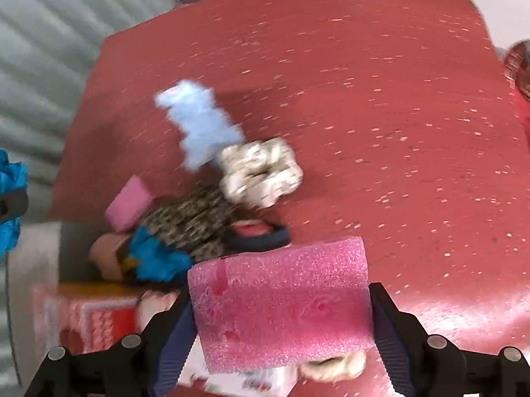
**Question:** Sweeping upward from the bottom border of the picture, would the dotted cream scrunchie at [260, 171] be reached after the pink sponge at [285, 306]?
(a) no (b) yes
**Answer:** (b)

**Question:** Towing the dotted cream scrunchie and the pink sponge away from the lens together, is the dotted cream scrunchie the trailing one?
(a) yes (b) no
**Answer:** (b)

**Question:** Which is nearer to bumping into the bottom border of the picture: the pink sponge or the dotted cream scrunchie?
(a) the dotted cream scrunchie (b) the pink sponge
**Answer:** (b)

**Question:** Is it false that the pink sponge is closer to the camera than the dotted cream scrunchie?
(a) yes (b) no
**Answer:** (b)

